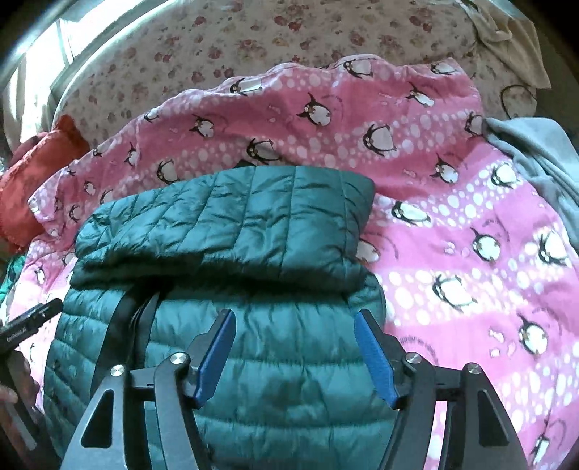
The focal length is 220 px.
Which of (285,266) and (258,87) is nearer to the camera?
(285,266)

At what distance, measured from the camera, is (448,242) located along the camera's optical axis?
23.6 centimetres

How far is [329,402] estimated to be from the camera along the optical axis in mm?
120

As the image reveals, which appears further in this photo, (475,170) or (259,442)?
(475,170)

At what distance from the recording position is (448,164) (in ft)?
0.904

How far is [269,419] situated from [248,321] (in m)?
0.077

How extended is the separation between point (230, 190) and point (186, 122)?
204mm

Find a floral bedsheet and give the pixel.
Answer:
[253,39]

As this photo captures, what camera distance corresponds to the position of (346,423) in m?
0.110

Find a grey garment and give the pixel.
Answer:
(543, 162)

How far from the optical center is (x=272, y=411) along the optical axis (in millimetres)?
122

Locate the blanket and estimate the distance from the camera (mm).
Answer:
[452, 253], 223 mm

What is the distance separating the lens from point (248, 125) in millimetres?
306

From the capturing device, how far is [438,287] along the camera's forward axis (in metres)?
0.195

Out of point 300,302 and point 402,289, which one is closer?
point 300,302

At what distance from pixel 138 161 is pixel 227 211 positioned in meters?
0.311

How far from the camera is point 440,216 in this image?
26.6 centimetres

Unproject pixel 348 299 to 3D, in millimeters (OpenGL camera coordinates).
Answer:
(44, -34, -169)

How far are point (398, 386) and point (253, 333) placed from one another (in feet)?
0.388

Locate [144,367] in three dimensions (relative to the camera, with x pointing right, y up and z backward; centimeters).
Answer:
(-12.9, -9.7, -14.7)
